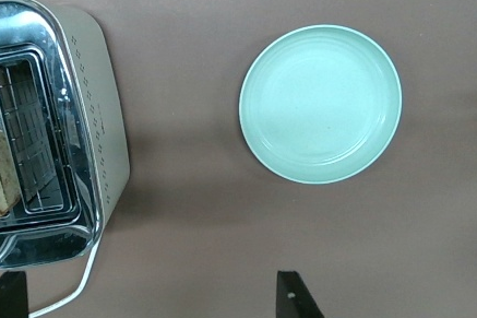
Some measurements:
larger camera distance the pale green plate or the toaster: pale green plate
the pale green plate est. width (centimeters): 19.8
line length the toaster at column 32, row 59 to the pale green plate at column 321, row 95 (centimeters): 35.1
